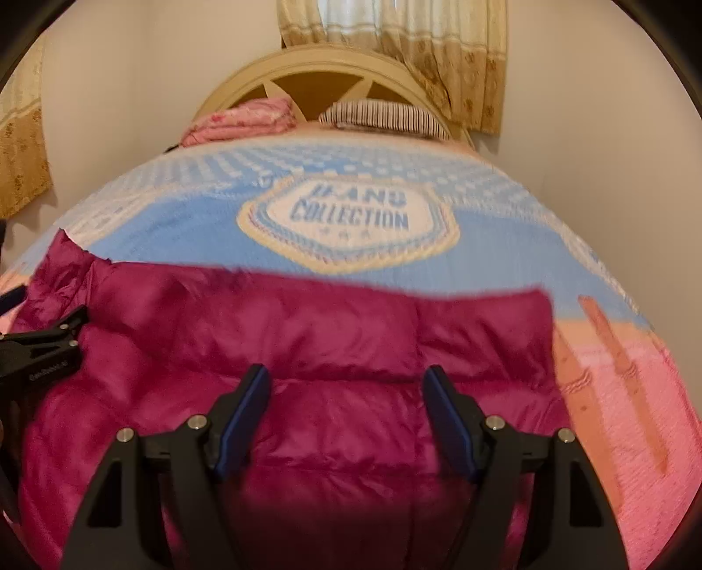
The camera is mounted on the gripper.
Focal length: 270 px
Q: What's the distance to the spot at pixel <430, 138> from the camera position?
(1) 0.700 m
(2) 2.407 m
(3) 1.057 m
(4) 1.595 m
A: 3
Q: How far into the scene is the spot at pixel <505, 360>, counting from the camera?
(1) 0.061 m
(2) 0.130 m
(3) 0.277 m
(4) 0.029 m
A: 2
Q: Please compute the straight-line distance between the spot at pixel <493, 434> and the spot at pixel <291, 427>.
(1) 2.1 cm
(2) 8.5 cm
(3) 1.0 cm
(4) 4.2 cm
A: 2
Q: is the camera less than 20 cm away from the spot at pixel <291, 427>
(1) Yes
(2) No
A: 1
